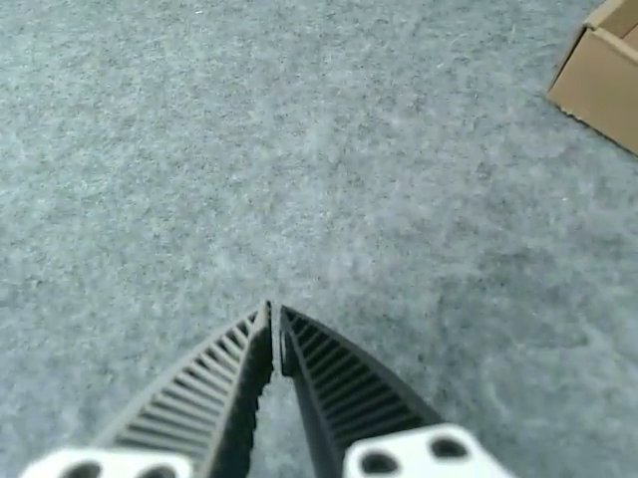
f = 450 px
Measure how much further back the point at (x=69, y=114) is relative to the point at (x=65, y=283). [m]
Approximately 0.04m

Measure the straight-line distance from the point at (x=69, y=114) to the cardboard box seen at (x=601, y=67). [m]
Approximately 0.26m

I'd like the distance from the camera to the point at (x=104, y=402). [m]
Approximately 0.18m

